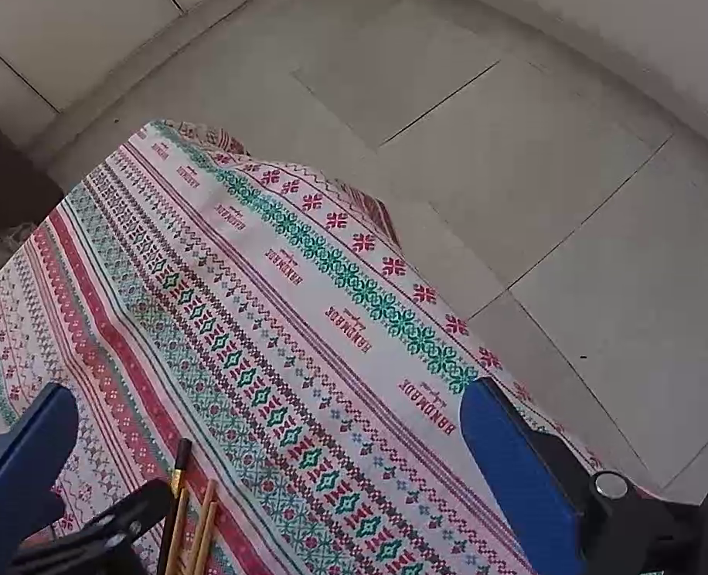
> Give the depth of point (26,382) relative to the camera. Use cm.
About 35.3 cm
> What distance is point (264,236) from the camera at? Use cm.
About 34.4 cm
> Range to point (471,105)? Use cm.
About 67.1 cm
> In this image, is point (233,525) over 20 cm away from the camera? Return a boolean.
True
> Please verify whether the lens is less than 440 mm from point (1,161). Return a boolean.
False
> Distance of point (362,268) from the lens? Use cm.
About 30.6 cm
